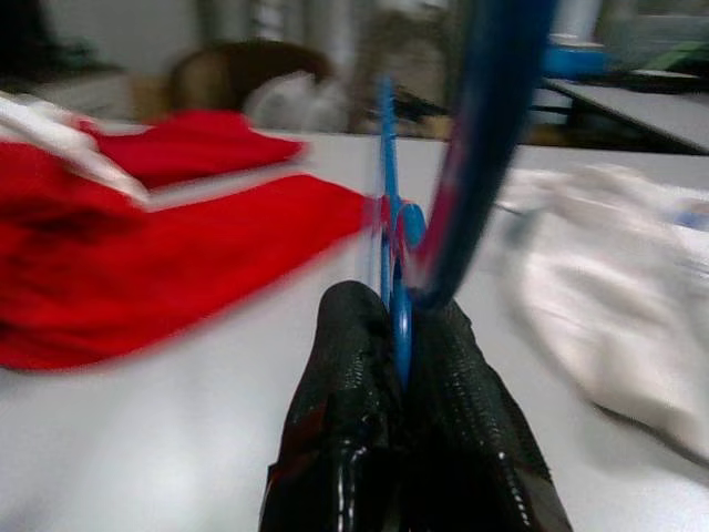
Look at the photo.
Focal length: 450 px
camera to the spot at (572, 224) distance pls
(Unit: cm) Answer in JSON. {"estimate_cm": 35.0}
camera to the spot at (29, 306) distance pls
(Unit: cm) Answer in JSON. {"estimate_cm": 23.4}
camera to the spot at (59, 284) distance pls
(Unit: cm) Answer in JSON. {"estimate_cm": 25.1}
